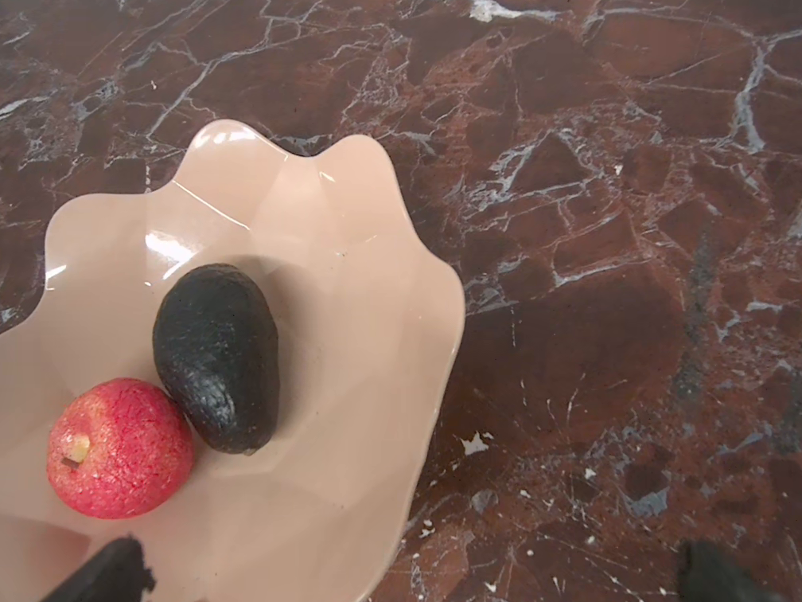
Does dragging the dark bumpy avocado rightward take it away from the middle of the image?
no
If only the left half of the picture were kept, would the dark bumpy avocado be cropped out?
no
Zoomed in at the top of this image and scrolling down, which of the apple or the dark bumpy avocado comes into view first?
the dark bumpy avocado
